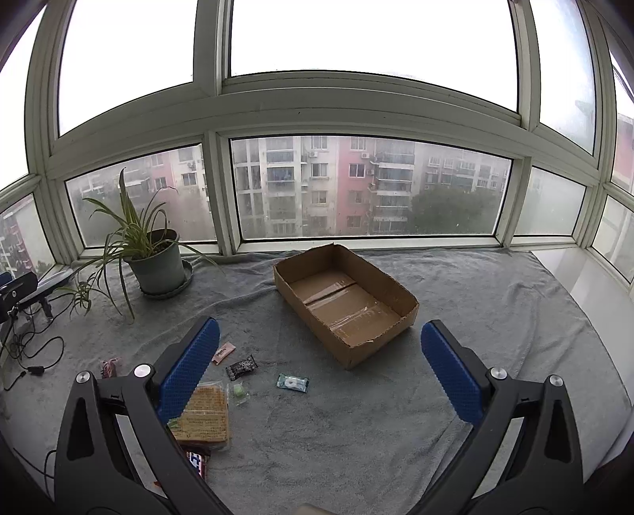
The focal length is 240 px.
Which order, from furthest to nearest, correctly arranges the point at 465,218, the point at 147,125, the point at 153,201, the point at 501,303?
the point at 465,218, the point at 153,201, the point at 501,303, the point at 147,125

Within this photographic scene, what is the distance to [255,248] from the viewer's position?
2.061 feet

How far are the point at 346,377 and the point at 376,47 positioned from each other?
2.247 ft

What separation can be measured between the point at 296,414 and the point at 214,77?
62.4 centimetres

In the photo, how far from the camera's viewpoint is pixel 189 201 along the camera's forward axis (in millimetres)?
576

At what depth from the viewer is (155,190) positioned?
549mm

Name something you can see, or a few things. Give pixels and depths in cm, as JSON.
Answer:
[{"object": "grey blanket", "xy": [357, 416], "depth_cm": 27.6}, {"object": "cardboard box", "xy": [345, 301], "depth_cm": 47.5}]

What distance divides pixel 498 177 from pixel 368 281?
1.800 feet

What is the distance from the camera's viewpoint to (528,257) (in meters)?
0.611

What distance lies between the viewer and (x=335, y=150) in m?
0.543

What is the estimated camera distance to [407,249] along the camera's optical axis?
0.646 meters

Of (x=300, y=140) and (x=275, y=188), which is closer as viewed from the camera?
(x=300, y=140)

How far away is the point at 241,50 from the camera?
1.321ft

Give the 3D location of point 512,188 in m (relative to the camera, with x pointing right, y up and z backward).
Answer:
(0.614, 0.197, -0.576)

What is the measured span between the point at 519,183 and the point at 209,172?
2.857 ft

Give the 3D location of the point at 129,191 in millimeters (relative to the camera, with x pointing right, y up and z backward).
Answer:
(-546, 172, -537)

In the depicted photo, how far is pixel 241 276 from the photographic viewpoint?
54.9cm

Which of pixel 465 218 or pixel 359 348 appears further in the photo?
pixel 465 218
